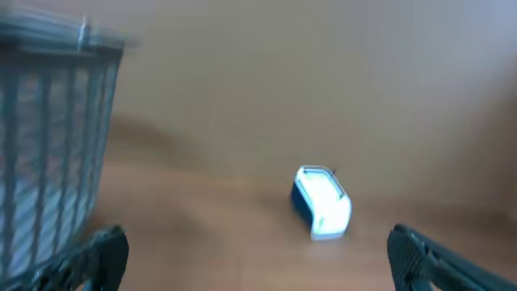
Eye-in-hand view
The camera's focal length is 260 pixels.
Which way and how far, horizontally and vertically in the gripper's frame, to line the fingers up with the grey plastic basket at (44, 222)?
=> It's 0.206 metres left and 0.103 metres down.
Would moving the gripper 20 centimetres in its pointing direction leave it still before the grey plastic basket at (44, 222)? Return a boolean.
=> false
